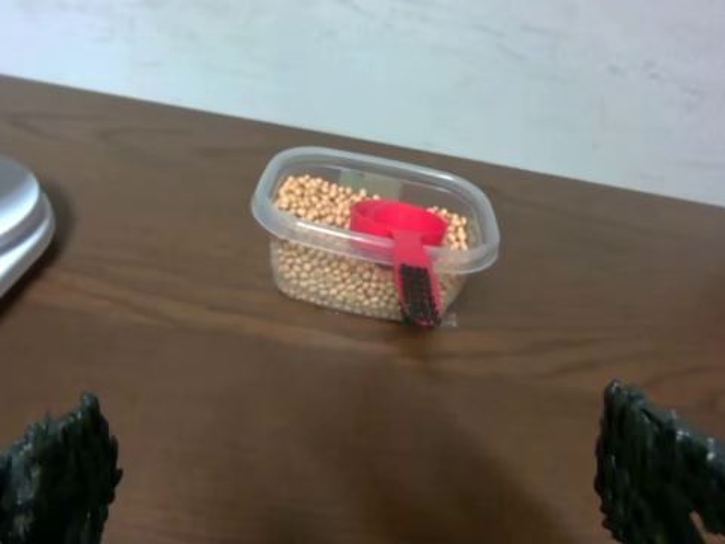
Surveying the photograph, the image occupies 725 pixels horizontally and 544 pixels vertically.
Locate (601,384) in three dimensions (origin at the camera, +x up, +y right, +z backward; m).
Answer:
(-0.075, 0.159, -0.330)

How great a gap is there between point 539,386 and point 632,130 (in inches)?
16.25

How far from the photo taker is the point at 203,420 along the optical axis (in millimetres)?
257

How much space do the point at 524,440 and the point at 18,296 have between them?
1.055 feet

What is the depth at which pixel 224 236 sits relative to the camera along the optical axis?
1.275 feet

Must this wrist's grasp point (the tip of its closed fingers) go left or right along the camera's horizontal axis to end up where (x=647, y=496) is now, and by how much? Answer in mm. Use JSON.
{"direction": "right", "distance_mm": 52}

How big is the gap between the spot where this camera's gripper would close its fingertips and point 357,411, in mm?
189

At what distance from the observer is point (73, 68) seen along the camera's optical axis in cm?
54.6

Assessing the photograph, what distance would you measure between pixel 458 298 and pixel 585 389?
0.106 metres

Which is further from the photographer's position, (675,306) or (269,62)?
(269,62)

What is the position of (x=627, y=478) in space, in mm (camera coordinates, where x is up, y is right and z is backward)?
(-37, 48, -90)

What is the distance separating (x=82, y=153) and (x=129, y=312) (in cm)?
23.3

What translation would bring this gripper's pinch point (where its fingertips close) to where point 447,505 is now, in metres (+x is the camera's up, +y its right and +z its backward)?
(-0.081, 0.046, -0.149)

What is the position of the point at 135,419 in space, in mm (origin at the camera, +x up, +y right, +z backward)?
(-77, -119, -251)

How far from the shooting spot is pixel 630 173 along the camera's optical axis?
616 mm

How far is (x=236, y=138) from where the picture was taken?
537 mm

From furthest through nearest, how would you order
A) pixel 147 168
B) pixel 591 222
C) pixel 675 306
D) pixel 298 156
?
pixel 591 222, pixel 147 168, pixel 675 306, pixel 298 156

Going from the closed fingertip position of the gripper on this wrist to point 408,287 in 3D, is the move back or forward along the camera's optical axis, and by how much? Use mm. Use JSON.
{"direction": "forward", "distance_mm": 145}

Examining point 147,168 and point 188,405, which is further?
point 147,168

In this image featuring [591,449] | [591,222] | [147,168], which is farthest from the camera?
[591,222]

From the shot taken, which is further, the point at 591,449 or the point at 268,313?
the point at 268,313

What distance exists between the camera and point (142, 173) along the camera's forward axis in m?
0.446

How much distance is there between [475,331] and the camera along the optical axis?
351 millimetres

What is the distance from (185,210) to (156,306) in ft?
0.391

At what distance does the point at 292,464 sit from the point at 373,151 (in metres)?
0.407

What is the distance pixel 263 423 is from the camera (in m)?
0.262

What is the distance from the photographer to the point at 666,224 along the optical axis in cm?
54.9
